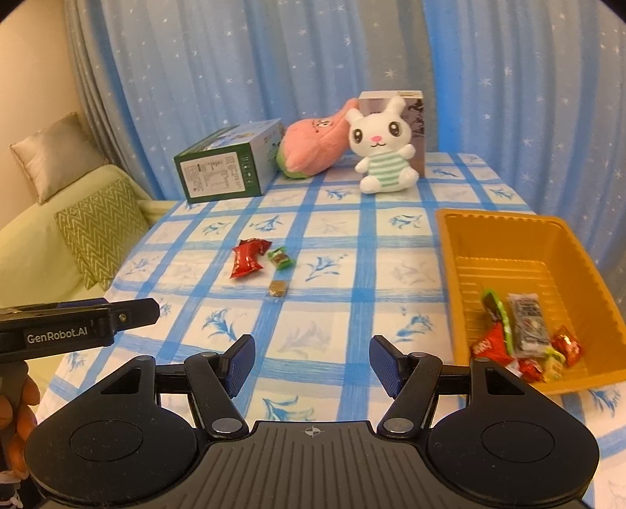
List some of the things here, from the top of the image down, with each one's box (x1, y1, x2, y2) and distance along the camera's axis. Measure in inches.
white cardboard box: [359, 90, 425, 177]; 20.8 in
white rabbit plush toy: [345, 96, 419, 194]; 19.6 in
pink plush toy: [276, 98, 358, 179]; 23.8 in
green cardboard box: [174, 119, 284, 203]; 23.3 in
green patterned pillow: [55, 178, 149, 291]; 40.1 in
red snack packet: [239, 238, 272, 255]; 18.5 in
red snack packet: [230, 242, 263, 278]; 16.7 in
green candy wrapper: [267, 246, 294, 271]; 17.3 in
clear plastic snack packet: [268, 280, 289, 297]; 15.3 in
green candy wrapper: [481, 290, 514, 356]; 11.0 in
clear plastic snack packet: [507, 294, 551, 358]; 9.6 in
red snack packet: [471, 321, 513, 366]; 9.2 in
yellow candy wrapper: [543, 356, 564, 383]; 8.5 in
red snack packet: [519, 359, 543, 383]; 8.7 in

